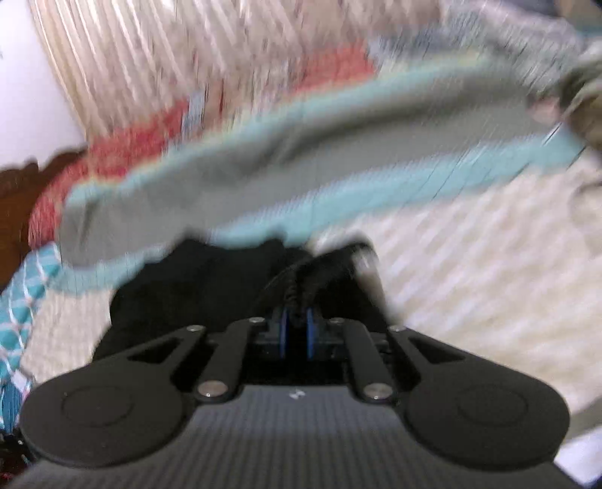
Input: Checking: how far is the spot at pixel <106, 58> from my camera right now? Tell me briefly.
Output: Around 91.7 centimeters.
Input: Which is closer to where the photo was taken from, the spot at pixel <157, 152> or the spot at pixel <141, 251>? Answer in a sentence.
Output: The spot at pixel <141, 251> is closer.
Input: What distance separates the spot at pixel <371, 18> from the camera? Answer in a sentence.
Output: Its depth is about 84.0 centimeters.
